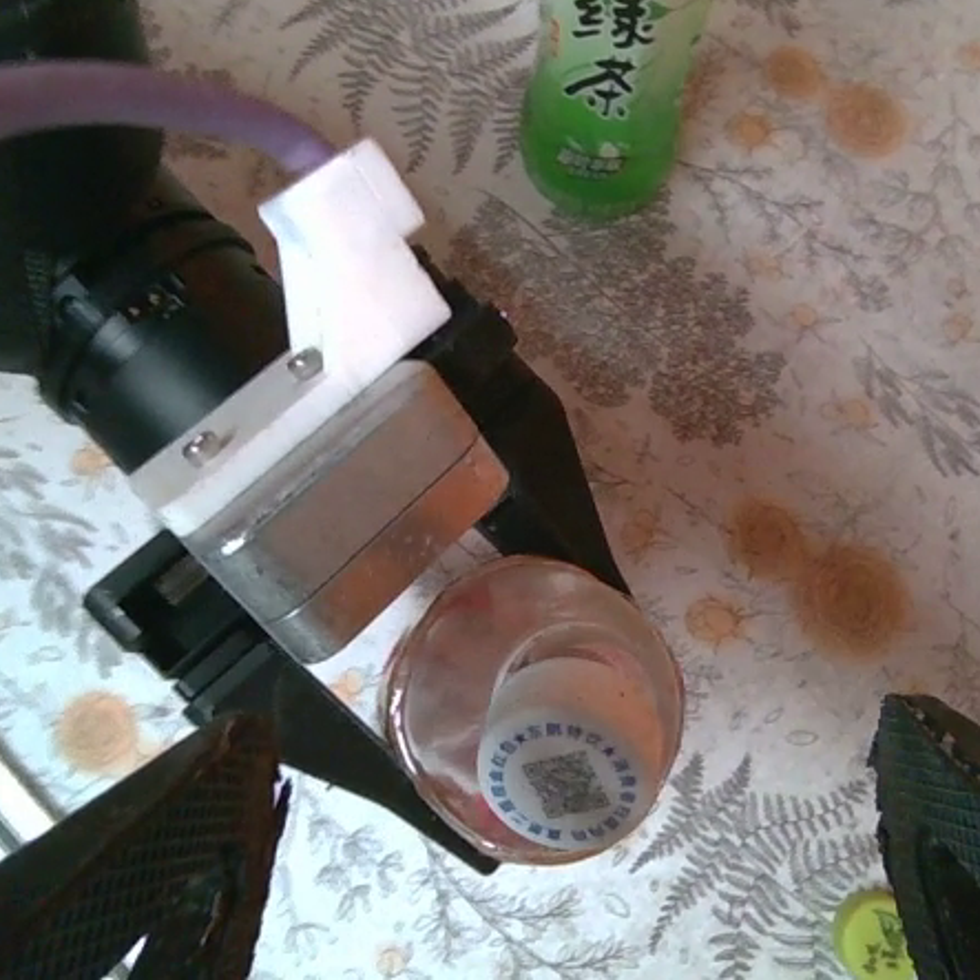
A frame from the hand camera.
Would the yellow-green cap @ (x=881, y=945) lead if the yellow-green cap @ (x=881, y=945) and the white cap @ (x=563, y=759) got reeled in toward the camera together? No
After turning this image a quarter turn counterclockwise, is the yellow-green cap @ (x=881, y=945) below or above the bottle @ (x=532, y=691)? Above
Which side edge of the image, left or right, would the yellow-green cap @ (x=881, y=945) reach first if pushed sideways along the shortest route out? Right
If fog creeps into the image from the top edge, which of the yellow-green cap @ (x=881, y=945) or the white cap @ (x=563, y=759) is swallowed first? The white cap
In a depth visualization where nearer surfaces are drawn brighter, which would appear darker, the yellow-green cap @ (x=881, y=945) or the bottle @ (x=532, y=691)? The yellow-green cap
